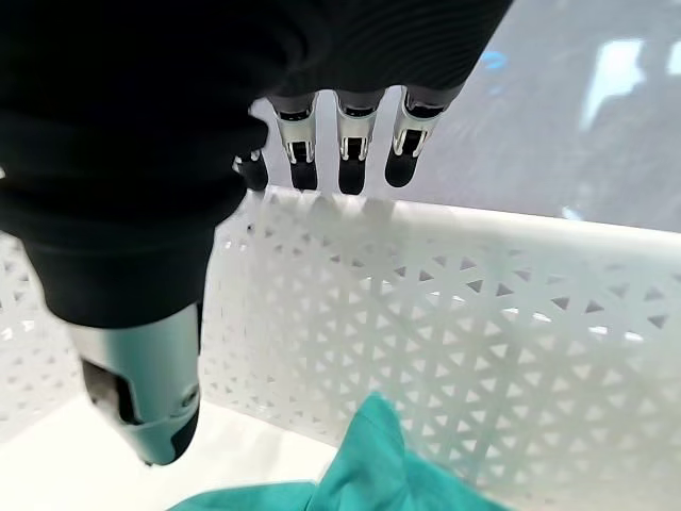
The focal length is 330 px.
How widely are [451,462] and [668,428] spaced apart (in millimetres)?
92

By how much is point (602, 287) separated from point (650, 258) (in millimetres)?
19

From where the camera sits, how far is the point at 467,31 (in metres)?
0.06

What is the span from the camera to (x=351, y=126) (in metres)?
0.13

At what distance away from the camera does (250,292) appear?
0.19 m

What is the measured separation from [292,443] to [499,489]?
0.12 meters

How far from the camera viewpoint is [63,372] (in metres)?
0.22

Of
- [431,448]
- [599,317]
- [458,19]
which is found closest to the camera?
[458,19]

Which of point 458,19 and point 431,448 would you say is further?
point 431,448

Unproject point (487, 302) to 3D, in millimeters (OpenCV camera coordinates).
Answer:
(69, 14, 142)

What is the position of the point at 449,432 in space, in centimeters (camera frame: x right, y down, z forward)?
(6.4, 8.3, 17.1)

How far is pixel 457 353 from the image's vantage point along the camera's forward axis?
0.16 m

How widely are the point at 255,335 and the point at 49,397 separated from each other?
0.473ft

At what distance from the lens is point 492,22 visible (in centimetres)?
6.4

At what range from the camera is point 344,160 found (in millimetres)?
152

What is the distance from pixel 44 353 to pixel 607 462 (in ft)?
0.99

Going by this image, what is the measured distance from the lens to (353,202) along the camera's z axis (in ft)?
0.49

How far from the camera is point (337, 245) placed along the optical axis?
159 millimetres

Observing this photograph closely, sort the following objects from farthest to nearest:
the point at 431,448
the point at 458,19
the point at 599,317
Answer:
the point at 431,448 → the point at 599,317 → the point at 458,19

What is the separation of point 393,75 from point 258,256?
0.394 ft

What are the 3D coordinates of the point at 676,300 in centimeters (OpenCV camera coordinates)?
(12.9, 1.1, 12.1)

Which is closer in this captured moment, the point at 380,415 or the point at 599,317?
the point at 599,317
